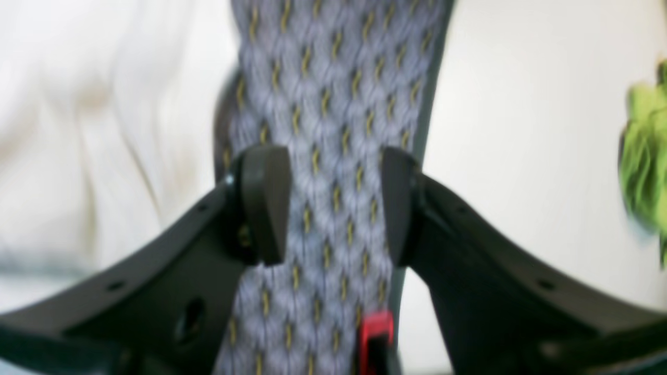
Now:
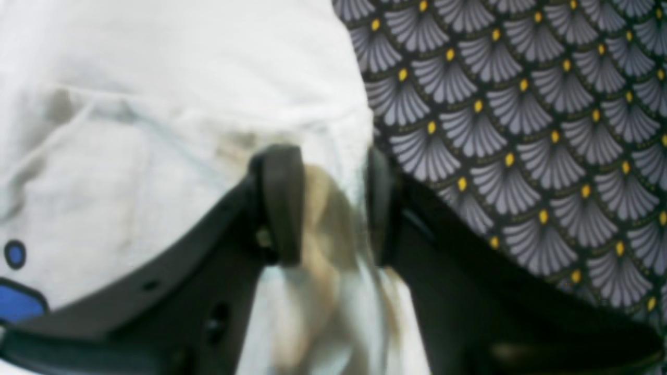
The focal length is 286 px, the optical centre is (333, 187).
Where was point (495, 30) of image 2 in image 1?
out of view
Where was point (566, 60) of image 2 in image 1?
out of view
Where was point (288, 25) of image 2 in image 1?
out of view
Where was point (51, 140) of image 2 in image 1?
out of view
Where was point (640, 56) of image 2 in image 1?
out of view
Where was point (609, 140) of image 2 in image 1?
out of view
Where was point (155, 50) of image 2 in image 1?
out of view
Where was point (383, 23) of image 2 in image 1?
out of view
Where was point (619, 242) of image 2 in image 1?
out of view
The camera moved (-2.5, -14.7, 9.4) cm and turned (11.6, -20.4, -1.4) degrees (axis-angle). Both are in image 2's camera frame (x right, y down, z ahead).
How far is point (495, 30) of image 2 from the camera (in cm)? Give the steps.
Same point in image 1: out of view, so can't triangulate
Estimated depth ≈ 13.9 cm
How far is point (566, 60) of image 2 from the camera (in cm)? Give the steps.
Same point in image 1: out of view, so can't triangulate
Estimated depth ≈ 14.0 cm
